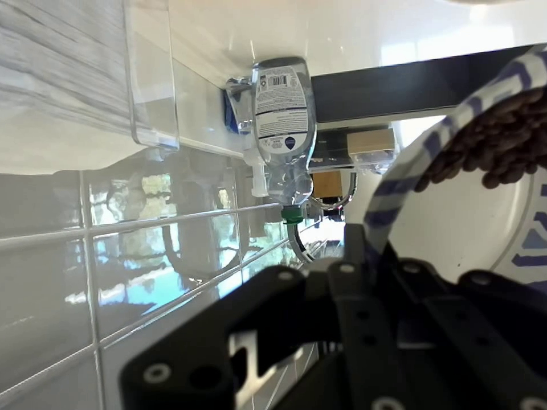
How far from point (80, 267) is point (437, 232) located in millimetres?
306

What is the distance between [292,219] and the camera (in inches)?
25.26

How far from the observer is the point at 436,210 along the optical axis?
18.6cm

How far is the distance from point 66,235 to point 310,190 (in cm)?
36.4

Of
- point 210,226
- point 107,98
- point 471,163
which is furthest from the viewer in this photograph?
point 210,226

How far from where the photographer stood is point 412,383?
0.268 ft

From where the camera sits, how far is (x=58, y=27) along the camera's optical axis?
209 millimetres

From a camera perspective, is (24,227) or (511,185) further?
(24,227)

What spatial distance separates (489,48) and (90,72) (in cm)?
56.6

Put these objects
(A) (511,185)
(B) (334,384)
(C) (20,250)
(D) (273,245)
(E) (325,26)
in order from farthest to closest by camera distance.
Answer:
(D) (273,245), (E) (325,26), (C) (20,250), (A) (511,185), (B) (334,384)

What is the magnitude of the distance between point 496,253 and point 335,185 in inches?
52.39

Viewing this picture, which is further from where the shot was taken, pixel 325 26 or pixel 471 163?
pixel 325 26

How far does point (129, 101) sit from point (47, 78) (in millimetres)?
61

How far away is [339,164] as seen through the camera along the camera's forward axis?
4.471ft

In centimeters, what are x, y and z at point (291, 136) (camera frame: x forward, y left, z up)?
(58.0, -2.5, 9.5)

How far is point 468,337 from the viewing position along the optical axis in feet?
0.29

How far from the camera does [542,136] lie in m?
0.16

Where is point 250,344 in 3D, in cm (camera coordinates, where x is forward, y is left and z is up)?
(10.2, 0.5, -3.4)

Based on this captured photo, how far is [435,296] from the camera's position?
10.6 centimetres

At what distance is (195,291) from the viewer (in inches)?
23.67

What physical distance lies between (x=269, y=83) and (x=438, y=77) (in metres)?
0.53

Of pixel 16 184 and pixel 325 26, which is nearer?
pixel 16 184

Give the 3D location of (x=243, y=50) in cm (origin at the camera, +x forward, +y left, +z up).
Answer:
(53.5, 3.9, 19.7)
